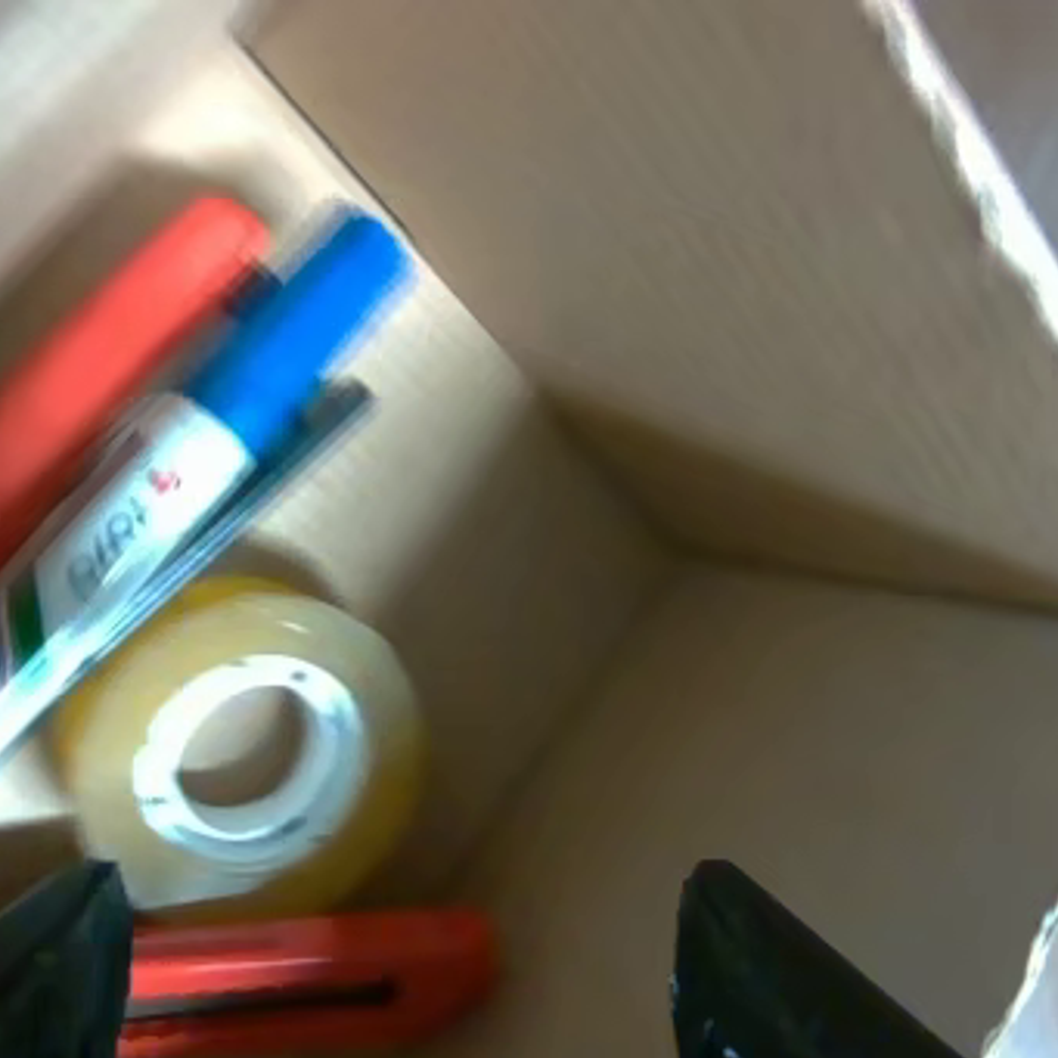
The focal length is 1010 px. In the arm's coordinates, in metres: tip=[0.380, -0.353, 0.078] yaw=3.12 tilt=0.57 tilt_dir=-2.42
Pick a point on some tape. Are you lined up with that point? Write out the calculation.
Tape: pixel (240, 733)
Spot straight below the gripper: (197, 745)
Error right in the picture ≈ 0.008 m
Error up in the picture ≈ 0.000 m
Picture right, in the arm's axes = (cos(yaw), sin(yaw)) = (cos(3.12), sin(3.12)) = (-1.000, 0.022)
Picture up, in the arm's axes = (-sin(yaw), cos(yaw)) = (-0.022, -1.000)
Move = error right × picture right + error up × picture up = 0.008 × (-1.000, 0.022) + 0.000 × (-0.022, -1.000) = (-0.008, 0.000) m
Goal = tip + move = (0.380, -0.353) + (-0.008, 0.000) = (0.372, -0.353) m
Distance to move = √((-0.008)² + 0.000²) = 0.008 m
Lined up (within 0.02 m)? 0.008 < 0.02, so yes
